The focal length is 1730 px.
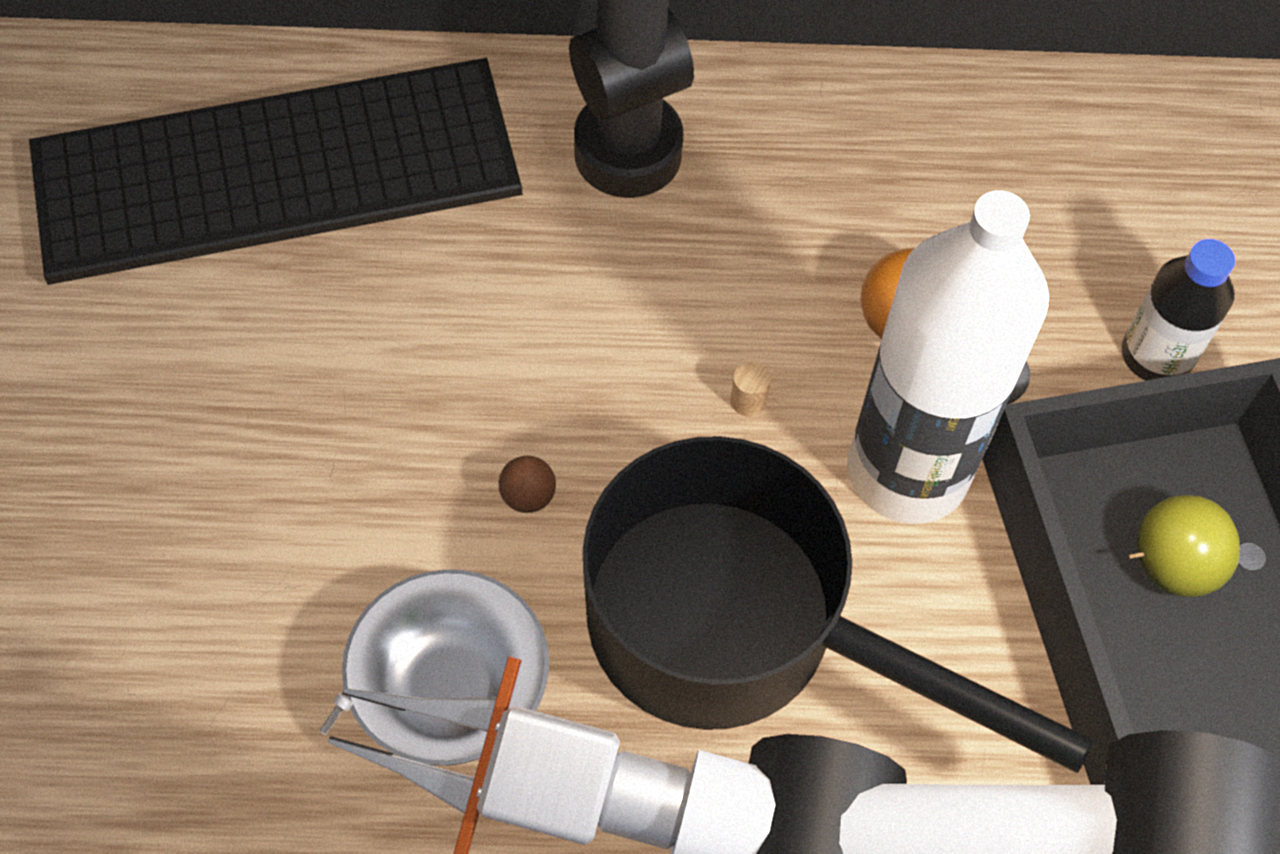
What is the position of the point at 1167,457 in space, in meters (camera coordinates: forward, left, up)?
(1.234, -0.376, -0.022)

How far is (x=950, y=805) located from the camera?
0.836 m

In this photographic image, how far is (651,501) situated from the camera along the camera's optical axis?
3.871 ft

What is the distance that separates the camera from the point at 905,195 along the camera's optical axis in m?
1.339

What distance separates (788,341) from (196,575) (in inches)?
17.81

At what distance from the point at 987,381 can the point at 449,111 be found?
0.520m

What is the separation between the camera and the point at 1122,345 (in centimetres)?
127.6

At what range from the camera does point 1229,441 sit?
4.073ft

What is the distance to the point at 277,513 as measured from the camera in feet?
3.930

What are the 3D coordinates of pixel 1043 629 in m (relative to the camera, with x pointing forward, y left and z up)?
(1.163, -0.271, -0.136)

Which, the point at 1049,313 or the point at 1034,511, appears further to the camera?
the point at 1049,313

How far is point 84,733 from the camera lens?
1.121 meters

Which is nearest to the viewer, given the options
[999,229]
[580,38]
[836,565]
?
[999,229]

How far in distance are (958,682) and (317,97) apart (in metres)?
0.677

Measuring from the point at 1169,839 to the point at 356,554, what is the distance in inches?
23.87

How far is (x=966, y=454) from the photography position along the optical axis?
1122 mm

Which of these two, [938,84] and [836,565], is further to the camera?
[938,84]
